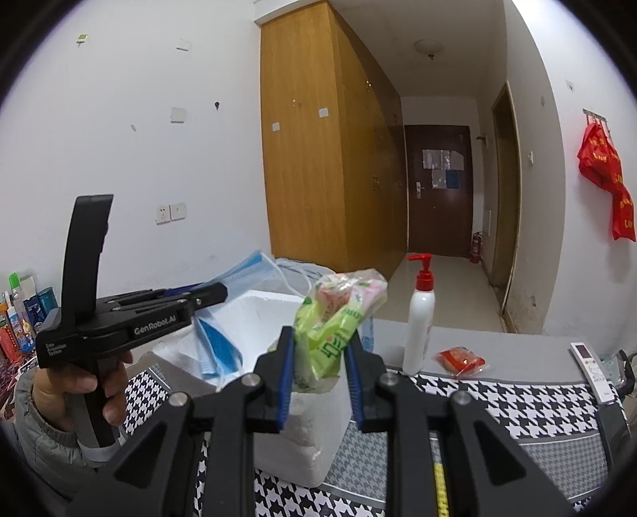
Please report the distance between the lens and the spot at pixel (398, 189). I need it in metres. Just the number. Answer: 2.86
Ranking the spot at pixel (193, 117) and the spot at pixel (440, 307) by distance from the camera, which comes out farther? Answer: spot at pixel (440, 307)
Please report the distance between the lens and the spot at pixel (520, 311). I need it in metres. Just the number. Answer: 1.30
